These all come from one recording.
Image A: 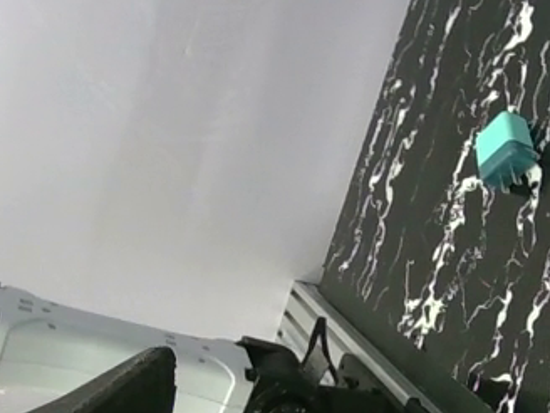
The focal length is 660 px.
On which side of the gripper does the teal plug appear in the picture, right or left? Right
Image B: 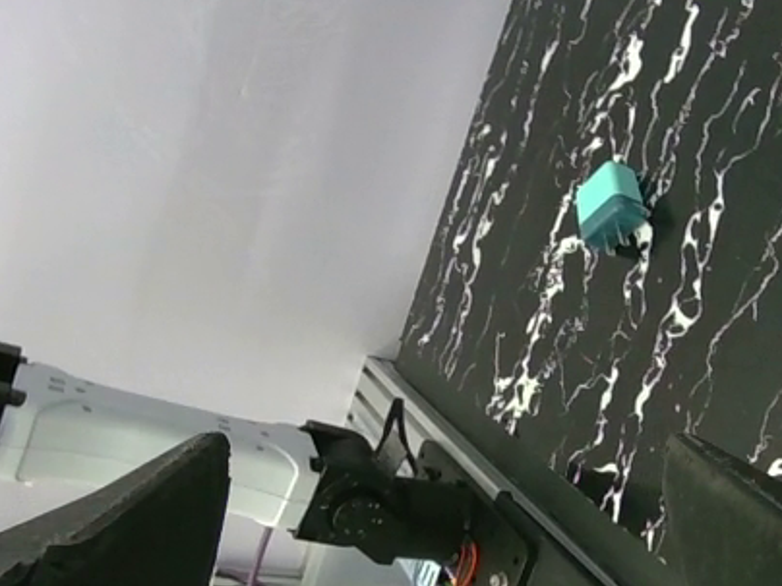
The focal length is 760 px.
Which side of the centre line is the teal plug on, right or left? Right
